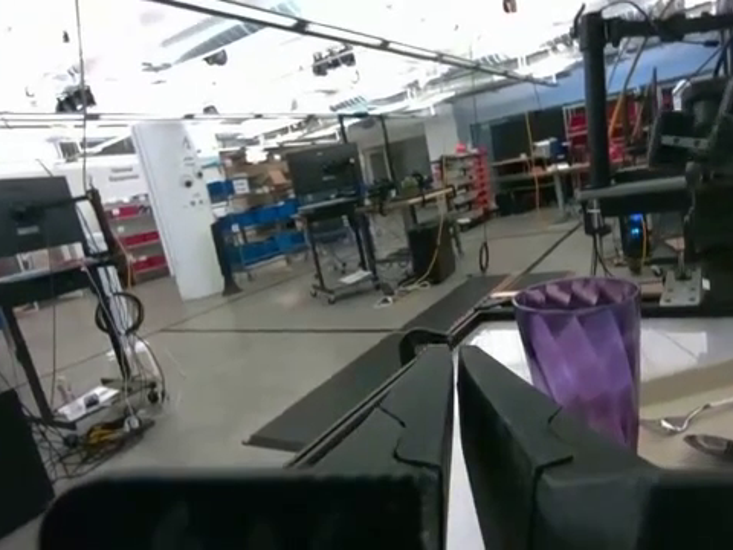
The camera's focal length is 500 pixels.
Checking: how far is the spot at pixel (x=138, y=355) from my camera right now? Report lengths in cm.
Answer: 326.2 centimeters
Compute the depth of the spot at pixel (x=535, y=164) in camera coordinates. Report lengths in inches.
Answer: 219.1 inches
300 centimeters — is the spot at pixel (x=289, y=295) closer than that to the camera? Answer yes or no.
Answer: no
